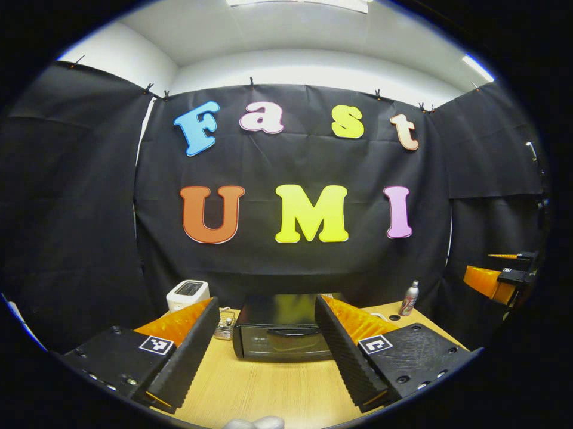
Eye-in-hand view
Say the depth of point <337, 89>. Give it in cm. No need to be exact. About 88 centimetres.
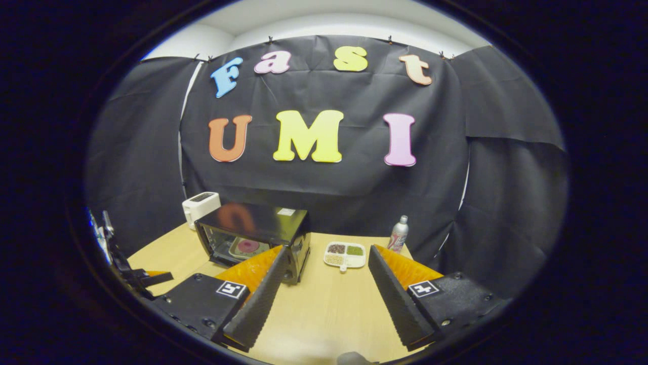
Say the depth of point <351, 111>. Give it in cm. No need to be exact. About 68 centimetres.
